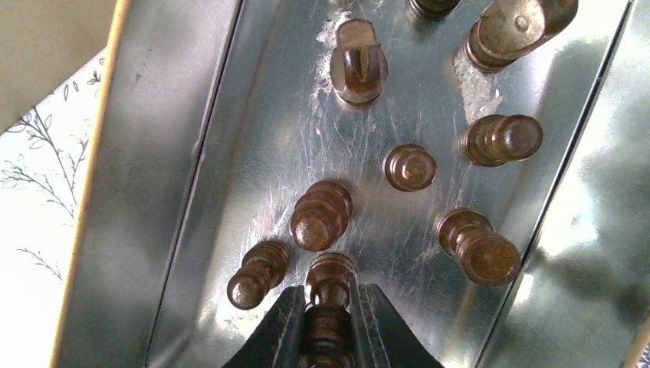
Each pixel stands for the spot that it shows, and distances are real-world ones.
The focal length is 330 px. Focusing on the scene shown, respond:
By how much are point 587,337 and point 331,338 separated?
5.9 cm

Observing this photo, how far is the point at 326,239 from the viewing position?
0.077 m

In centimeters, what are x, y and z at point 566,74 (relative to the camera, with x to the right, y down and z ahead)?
(7.4, -3.5, 10.1)

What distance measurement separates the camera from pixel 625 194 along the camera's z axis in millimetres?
106

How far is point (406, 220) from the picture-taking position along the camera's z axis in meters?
0.111

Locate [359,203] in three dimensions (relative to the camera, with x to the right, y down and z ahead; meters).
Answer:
(0.011, 0.006, 0.112)

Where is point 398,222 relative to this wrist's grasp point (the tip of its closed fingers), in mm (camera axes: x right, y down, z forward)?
(23, -22, 16)

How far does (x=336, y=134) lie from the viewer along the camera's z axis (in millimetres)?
110

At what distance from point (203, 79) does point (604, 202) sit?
136 mm

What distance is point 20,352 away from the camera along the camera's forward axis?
13.4cm

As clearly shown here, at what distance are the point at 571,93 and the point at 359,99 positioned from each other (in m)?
0.068

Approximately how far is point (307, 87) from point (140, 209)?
0.206ft

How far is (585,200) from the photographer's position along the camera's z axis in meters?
0.107

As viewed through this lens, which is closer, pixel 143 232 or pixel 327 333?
pixel 327 333

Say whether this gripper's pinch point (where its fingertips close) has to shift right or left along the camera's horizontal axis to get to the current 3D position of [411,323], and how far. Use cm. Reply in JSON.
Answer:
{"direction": "right", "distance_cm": 2.8}

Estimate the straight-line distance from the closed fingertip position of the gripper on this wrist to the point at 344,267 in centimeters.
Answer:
1.6

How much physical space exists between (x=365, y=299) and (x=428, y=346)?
0.171 ft

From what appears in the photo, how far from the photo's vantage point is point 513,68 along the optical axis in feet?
0.335

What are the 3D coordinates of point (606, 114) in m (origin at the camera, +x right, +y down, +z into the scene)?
(0.089, -0.023, 0.103)

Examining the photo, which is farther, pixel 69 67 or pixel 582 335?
pixel 69 67

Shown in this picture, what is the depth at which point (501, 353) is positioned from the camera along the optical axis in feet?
0.359

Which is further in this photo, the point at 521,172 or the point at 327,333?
the point at 521,172

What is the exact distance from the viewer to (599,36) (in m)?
0.099

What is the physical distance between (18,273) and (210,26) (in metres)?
0.124

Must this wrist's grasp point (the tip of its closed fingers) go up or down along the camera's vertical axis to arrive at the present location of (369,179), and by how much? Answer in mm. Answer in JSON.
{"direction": "up", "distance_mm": 36}
